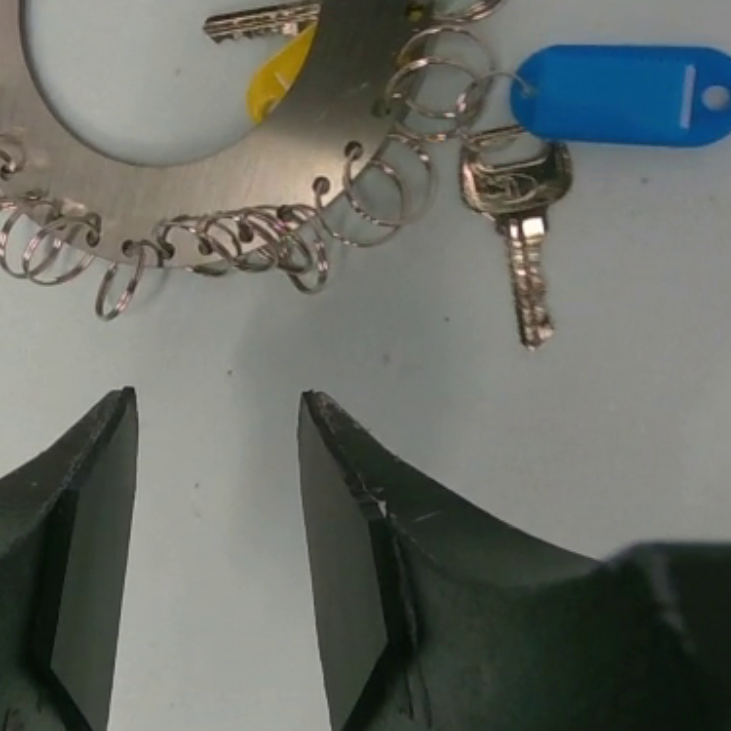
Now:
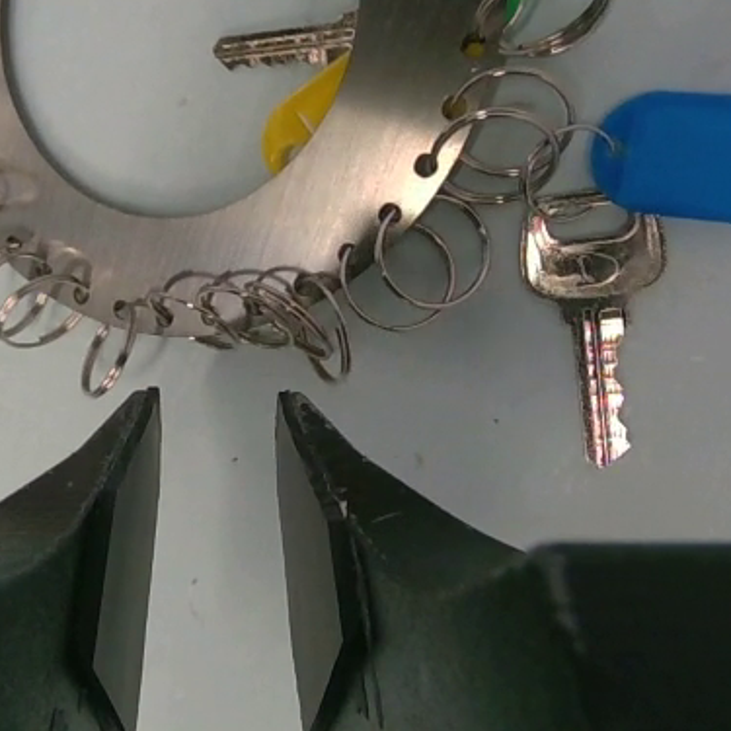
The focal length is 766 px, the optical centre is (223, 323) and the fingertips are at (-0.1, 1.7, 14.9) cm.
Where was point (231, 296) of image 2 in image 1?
[222, 231]
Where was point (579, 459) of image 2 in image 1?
[515, 344]
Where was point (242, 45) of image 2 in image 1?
[227, 22]
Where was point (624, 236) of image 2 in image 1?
[540, 160]
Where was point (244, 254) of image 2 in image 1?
[234, 191]
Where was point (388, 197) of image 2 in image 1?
[351, 137]
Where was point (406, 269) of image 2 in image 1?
[368, 196]
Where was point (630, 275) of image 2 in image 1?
[546, 191]
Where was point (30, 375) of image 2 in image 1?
[47, 314]
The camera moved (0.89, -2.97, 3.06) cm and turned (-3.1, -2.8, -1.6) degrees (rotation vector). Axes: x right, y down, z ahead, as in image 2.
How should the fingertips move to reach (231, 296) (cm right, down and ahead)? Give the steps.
In image 1: (222, 231)
Lens distortion: small
Without the rotation = (222, 231) rotated by (3.1, 2.8, 1.6) degrees = (263, 189)
Shift in y = 189 − 296 = -107 px
Pixels from centre = 189 − 323 = -134 px
Depth = (focal length × move down − pixels from centre × move ahead) / shift = (766 × (-2.97) − (-134) × 3.06) / (-107) = (-2275.02 − (-410.04)) / (-107) = -1864.98 / (-107) = 17.4 cm
Right of the camera = (x − centre x) × depth / focal length = (231 − 223) × 17.4 / 766 = 0.2 cm
Down from the camera = (y − centre y) × depth / focal length = (296 − 323) × 17.4 / 766 = -0.6 cm
Offset = (right, down, depth) − fingertips = (0.2, -0.6, 17.4) − (-0.1, 1.7, 14.9) = (0.3, -2.3, 2.5) cm
Between the fingers? no
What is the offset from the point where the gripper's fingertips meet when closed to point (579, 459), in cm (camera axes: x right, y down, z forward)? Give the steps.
In image 1: (515, 344)
Lens distortion: small
Without the rotation = (515, 344) rotated by (3.1, 2.8, 1.6) degrees = (558, 311)
Shift in y = 311 − 459 = -148 px
Pixels from centre = 311 − 323 = -12 px
Depth = (focal length × move down − pixels from centre × move ahead) / shift = (766 × (-2.97) − (-12) × 3.06) / (-148) = (-2275.02 − (-36.72)) / (-148) = -2238.3 / (-148) = 15.1 cm
Right of the camera = (x − centre x) × depth / focal length = (579 − 223) × 15.1 / 766 = 7.0 cm
Down from the camera = (y − centre y) × depth / focal length = (459 − 323) × 15.1 / 766 = 2.7 cm
Offset = (right, down, depth) − fingertips = (7.0, 2.7, 15.1) − (-0.1, 1.7, 14.9) = (7.1, 1.0, 0.2) cm
Between the fingers? no
